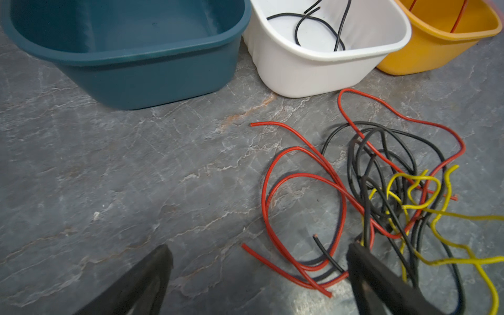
relative to the orange bin at (x=434, y=45), is the white bin at (x=305, y=70) left or right in the picture? -> left
do the fingertips overshoot the orange bin at (x=434, y=45) when the gripper goes 6.8 centimeters forward? (yes/no) -> no
If the robot moves its gripper to the right, does the gripper move toward the teal bin at (x=144, y=53)? (yes/no) -> no
Is a 4 centimeters forward movement of the gripper going to overshoot the teal bin at (x=144, y=53) with the fingertips? (yes/no) -> no
